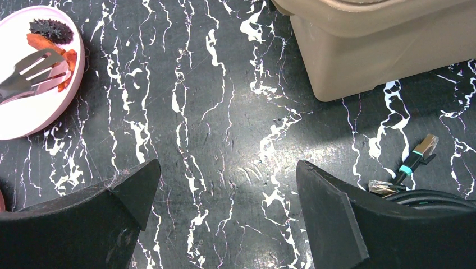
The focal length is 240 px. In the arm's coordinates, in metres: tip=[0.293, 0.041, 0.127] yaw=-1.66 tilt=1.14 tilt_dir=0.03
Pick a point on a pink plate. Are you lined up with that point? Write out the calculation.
Pink plate: pixel (28, 113)
Spot straight below the gripper: (257, 179)
Gap right in the image ≈ -0.321 m
Gap up in the image ≈ 0.100 m
Image right, in the arm's axes = (cos(yaw), sin(yaw)) = (cos(-1.66), sin(-1.66)) = (-0.089, -0.996)
Image up, in the arm's axes = (-sin(yaw), cos(yaw)) = (0.996, -0.089)
Move = gap right × image right + gap up × image up = -0.321 × (-0.089, -0.996) + 0.100 × (0.996, -0.089) = (0.128, 0.311) m
New position = tip + move = (0.293, 0.041) + (0.128, 0.311) = (0.421, 0.352) m
Distance to move = √(0.128² + 0.311²) = 0.336 m
Lined up (within 0.02 m)? 0.336 ≥ 0.02, so no
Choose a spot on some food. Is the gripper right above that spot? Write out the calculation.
Food: pixel (50, 28)
Spot straight below the gripper: (257, 179)
Gap right in the image ≈ -0.281 m
Gap up in the image ≈ 0.216 m
Image right, in the arm's axes = (cos(yaw), sin(yaw)) = (cos(-1.66), sin(-1.66)) = (-0.089, -0.996)
Image up, in the arm's axes = (-sin(yaw), cos(yaw)) = (0.996, -0.089)
Move = gap right × image right + gap up × image up = -0.281 × (-0.089, -0.996) + 0.216 × (0.996, -0.089) = (0.240, 0.261) m
New position = tip + move = (0.293, 0.041) + (0.240, 0.261) = (0.533, 0.302) m
Distance to move = √(0.240² + 0.261²) = 0.355 m
Lined up (within 0.02 m)? 0.355 ≥ 0.02, so no
